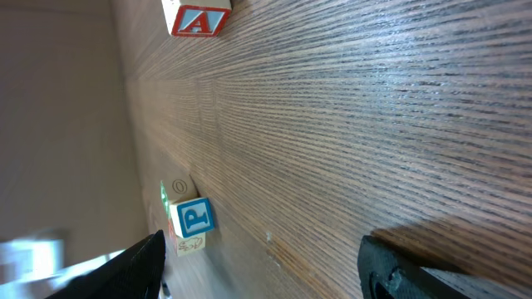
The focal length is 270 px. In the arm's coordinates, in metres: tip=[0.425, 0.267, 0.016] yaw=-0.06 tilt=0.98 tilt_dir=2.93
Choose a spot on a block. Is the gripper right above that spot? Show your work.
Block: at (196, 17)
Where the gripper would land: (325, 221)
Offset right in the picture ≈ -0.086 m
Offset up in the picture ≈ 0.087 m
Picture right, in the arm's axes = (cos(yaw), sin(yaw)) = (cos(-0.06), sin(-0.06)) = (0.998, -0.060)
Picture up, in the arm's axes = (-sin(yaw), cos(yaw)) = (0.060, 0.998)
Move = offset right × picture right + offset up × picture up = -0.086 × (0.998, -0.060) + 0.087 × (0.060, 0.998) = (-0.081, 0.092) m
New position = tip + move = (0.425, 0.267) + (-0.081, 0.092) = (0.344, 0.359) m
Distance to move = √((-0.081)² + 0.092²) = 0.123 m
Lined up (within 0.02 m)? 0.123 ≥ 0.02, so no
